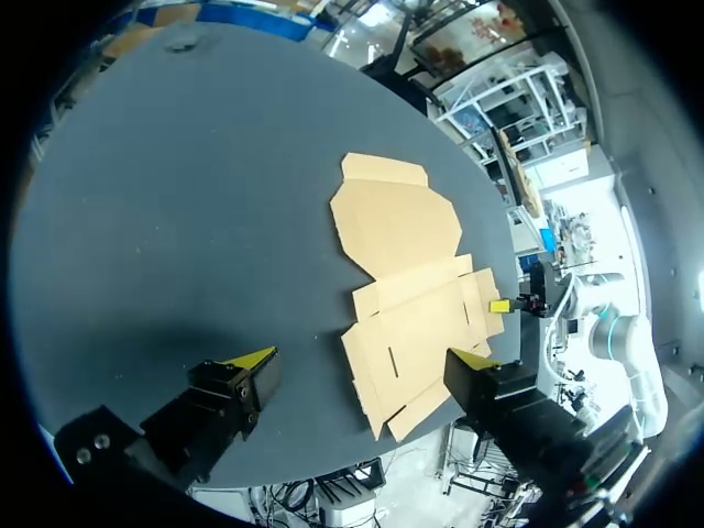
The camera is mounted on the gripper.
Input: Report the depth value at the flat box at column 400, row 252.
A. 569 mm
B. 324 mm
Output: B
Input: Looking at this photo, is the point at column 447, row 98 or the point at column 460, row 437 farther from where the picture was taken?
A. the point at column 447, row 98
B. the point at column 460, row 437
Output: A
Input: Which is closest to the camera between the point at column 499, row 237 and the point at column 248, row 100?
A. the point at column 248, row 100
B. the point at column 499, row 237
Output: A
